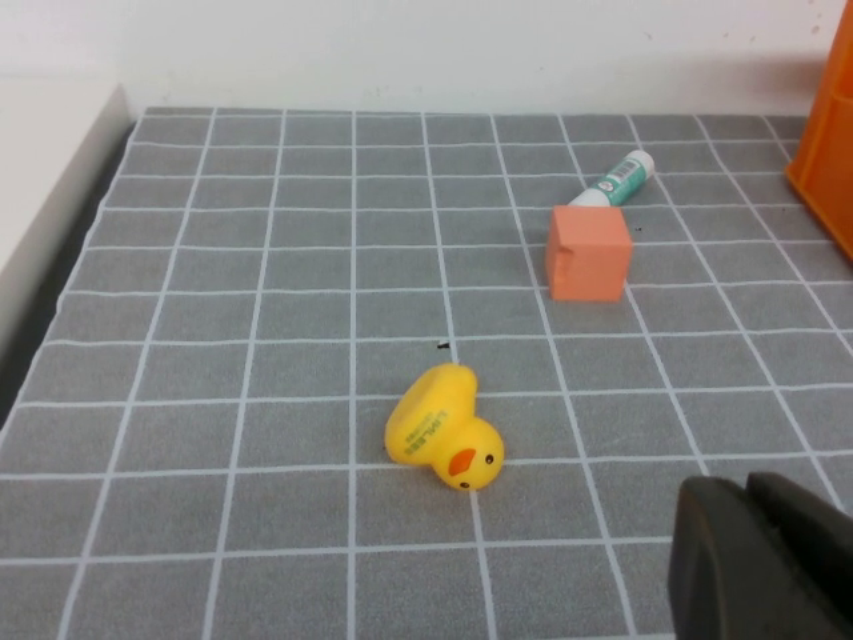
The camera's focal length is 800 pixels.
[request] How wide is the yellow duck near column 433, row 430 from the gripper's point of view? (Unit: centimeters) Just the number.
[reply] 4.8
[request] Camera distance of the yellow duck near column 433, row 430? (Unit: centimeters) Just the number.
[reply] 30.9
